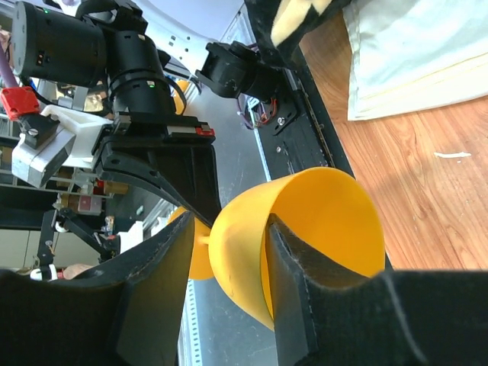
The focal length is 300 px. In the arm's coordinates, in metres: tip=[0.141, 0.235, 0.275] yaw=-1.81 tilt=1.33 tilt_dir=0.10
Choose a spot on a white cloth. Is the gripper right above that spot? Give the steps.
White cloth: pixel (421, 49)
Spot straight below the gripper: (333, 231)
Error right in the picture ≈ 0.021 m
Error up in the picture ≈ 0.214 m
Picture right, in the arm's axes = (cos(yaw), sin(yaw)) = (cos(-1.81), sin(-1.81)) = (-0.237, -0.972)
Picture up, in the arm's axes = (-sin(yaw), cos(yaw)) = (0.972, -0.237)
Move = error right × picture right + error up × picture up = 0.021 × (-0.237, -0.972) + 0.214 × (0.972, -0.237) = (0.203, -0.071) m
Target = tip + move = (0.141, 0.235) + (0.203, -0.071) = (0.344, 0.164) m
Length of the move = √(0.203² + (-0.071)²) = 0.215 m
Lined up (within 0.02 m)? 0.215 ≥ 0.02, so no
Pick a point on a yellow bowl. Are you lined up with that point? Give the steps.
Yellow bowl: pixel (321, 202)
Spot straight below the gripper: (333, 231)
Error right in the picture ≈ 0.003 m
Error up in the picture ≈ 0.018 m
Picture right, in the arm's axes = (cos(yaw), sin(yaw)) = (cos(-1.81), sin(-1.81)) = (-0.237, -0.972)
Picture up, in the arm's axes = (-sin(yaw), cos(yaw)) = (0.972, -0.237)
Move = error right × picture right + error up × picture up = 0.003 × (-0.237, -0.972) + 0.018 × (0.972, -0.237) = (0.017, -0.007) m
Target = tip + move = (0.141, 0.235) + (0.017, -0.007) = (0.158, 0.228) m
Length of the move = √(0.017² + (-0.007)²) = 0.018 m
Lined up (within 0.02 m)? 0.018 < 0.02, so yes
